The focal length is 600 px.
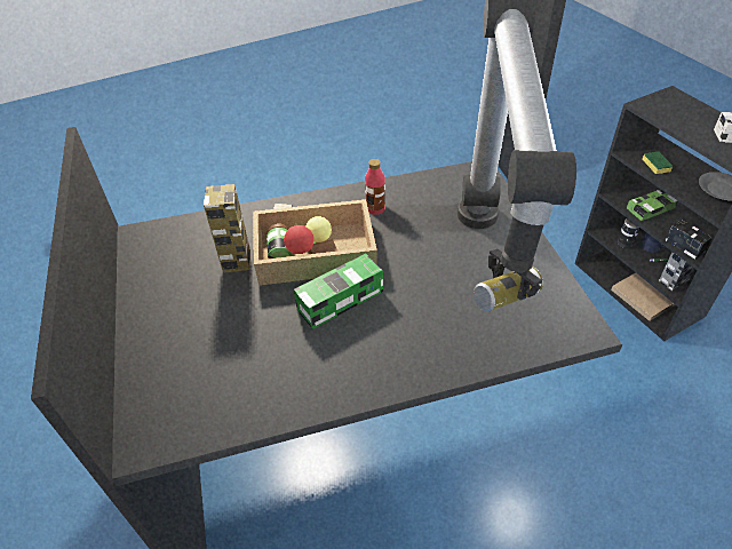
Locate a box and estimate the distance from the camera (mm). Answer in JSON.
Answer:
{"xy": [228, 228], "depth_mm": 1448}

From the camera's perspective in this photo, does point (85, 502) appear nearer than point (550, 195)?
No

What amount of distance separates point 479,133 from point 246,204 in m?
0.703

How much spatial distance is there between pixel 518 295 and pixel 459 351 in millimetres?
328

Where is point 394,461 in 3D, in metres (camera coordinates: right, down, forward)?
(0.100, 0.661, 2.122)

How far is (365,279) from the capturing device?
55.76 inches

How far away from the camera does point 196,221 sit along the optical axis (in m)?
1.696

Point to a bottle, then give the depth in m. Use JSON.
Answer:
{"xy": [375, 188], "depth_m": 1.626}

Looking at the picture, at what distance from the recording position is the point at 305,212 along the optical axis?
1.612 meters

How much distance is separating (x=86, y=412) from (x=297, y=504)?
3.574 ft

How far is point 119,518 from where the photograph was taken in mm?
2023

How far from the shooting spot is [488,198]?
5.166ft

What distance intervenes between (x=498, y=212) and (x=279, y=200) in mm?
624

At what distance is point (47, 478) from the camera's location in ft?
6.996

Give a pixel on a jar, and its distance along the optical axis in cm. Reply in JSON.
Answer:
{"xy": [277, 241], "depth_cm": 153.2}

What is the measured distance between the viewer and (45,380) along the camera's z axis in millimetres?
966

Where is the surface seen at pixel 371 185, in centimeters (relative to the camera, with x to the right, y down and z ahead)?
(1.5, -24.0, 162.3)

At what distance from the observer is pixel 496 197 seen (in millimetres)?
1571

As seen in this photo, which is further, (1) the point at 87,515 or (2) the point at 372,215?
(1) the point at 87,515

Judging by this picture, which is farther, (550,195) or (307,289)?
(307,289)

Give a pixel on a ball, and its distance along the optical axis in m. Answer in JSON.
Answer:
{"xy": [319, 229], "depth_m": 1.528}
